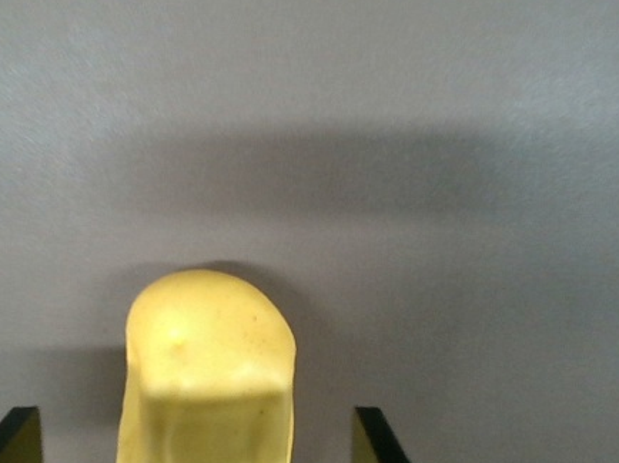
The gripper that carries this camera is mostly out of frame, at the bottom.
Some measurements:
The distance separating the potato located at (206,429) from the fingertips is 0.8 centimeters.
